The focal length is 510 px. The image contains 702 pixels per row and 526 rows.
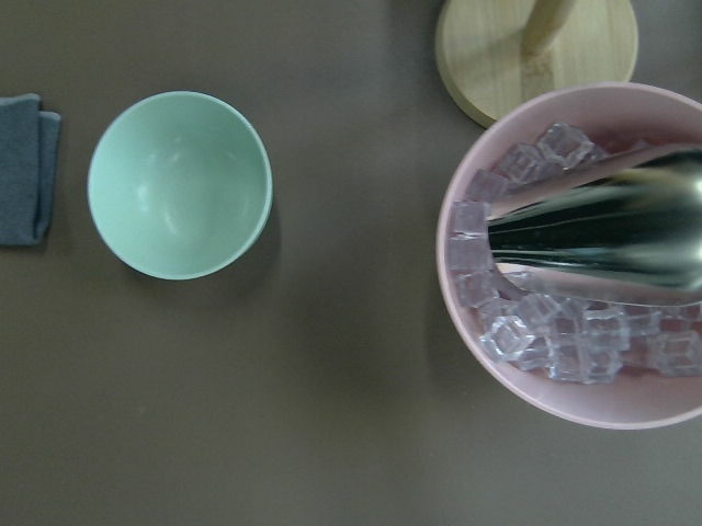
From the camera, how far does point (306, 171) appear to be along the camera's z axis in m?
0.41

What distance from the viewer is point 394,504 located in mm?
386

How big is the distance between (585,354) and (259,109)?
30.5 centimetres

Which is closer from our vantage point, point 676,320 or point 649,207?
point 649,207

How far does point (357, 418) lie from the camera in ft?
1.29

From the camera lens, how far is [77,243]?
424 millimetres

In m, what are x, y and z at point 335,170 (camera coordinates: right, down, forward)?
(-0.014, -0.073, 0.405)

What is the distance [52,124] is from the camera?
0.43 meters

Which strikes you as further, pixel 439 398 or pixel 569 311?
pixel 439 398

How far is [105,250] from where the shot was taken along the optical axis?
42.2cm

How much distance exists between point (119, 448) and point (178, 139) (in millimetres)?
253

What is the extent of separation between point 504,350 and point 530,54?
0.746 ft

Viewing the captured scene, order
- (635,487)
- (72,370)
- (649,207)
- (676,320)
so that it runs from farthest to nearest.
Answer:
(72,370) > (635,487) > (676,320) > (649,207)

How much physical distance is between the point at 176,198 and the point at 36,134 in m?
0.13

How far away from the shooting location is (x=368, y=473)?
38.9cm

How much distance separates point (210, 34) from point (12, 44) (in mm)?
179

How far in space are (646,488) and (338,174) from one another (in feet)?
1.08

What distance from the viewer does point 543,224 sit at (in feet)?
0.97

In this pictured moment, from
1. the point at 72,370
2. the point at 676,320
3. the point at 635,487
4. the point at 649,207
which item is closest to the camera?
the point at 649,207

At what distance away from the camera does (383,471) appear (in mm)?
388

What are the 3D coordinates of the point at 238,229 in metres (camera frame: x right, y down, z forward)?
(-0.089, -0.025, 0.399)

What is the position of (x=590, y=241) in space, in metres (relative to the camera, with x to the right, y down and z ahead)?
(0.134, -0.011, 0.284)
